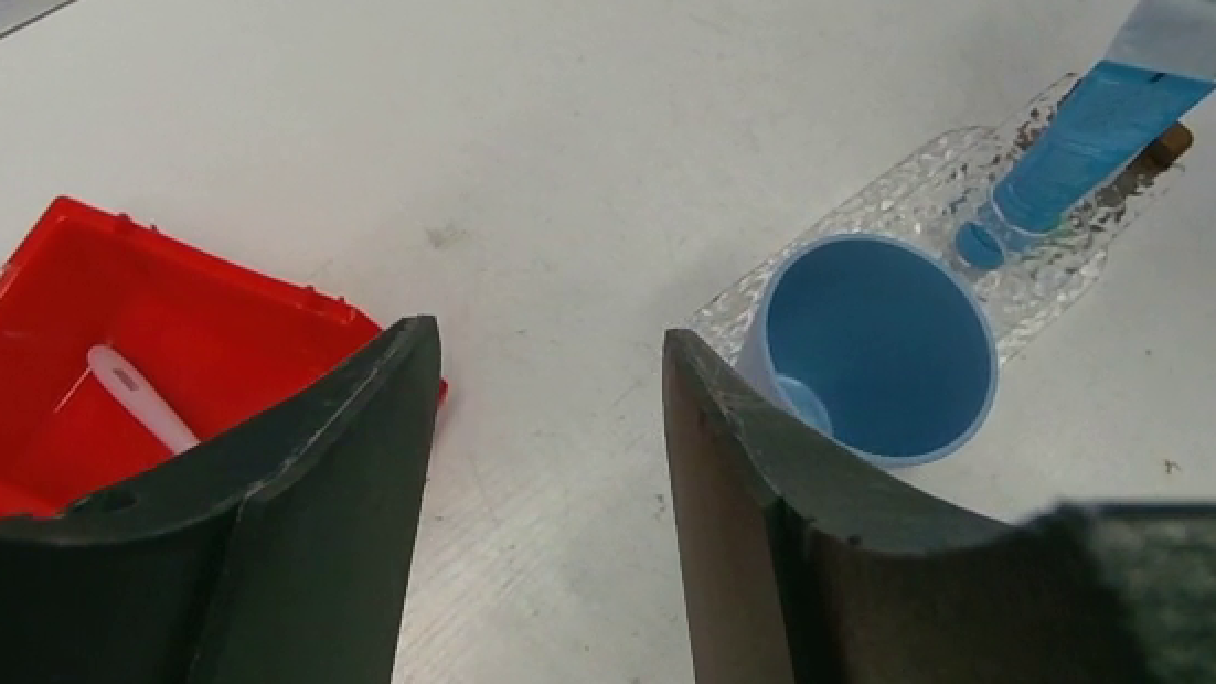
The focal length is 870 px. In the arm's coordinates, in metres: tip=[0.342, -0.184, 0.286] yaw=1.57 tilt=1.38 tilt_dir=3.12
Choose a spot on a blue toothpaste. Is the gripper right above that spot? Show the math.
Blue toothpaste: at (1186, 29)
Spot straight below the gripper: (519, 566)
Gap right in the picture ≈ 0.256 m
Gap up in the picture ≈ 0.186 m
Picture right, in the arm's axes = (cos(yaw), sin(yaw)) = (cos(1.57), sin(1.57)) = (0.001, 1.000)
Picture up, in the arm's axes = (-sin(yaw), cos(yaw)) = (-1.000, 0.001)
Move = gap right × picture right + gap up × picture up = 0.256 × (0.001, 1.000) + 0.186 × (-1.000, 0.001) = (-0.186, 0.256) m
Goal = tip + move = (0.342, -0.184) + (-0.186, 0.256) = (0.156, 0.072) m
Length of the move = √((-0.186)² + 0.256²) = 0.316 m
Lined up (within 0.02 m)? 0.316 ≥ 0.02, so no
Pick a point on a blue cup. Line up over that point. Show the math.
Blue cup: at (868, 343)
Spot straight below the gripper: (519, 566)
Gap right in the picture ≈ 0.145 m
Gap up in the picture ≈ 0.085 m
Picture right, in the arm's axes = (cos(yaw), sin(yaw)) = (cos(1.57), sin(1.57)) = (0.001, 1.000)
Picture up, in the arm's axes = (-sin(yaw), cos(yaw)) = (-1.000, 0.001)
Move = gap right × picture right + gap up × picture up = 0.145 × (0.001, 1.000) + 0.085 × (-1.000, 0.001) = (-0.085, 0.145) m
Goal = tip + move = (0.342, -0.184) + (-0.085, 0.145) = (0.257, -0.039) m
Length of the move = √((-0.085)² + 0.145²) = 0.168 m
Lined up already (within 0.02 m)? 0.168 ≥ 0.02, so no
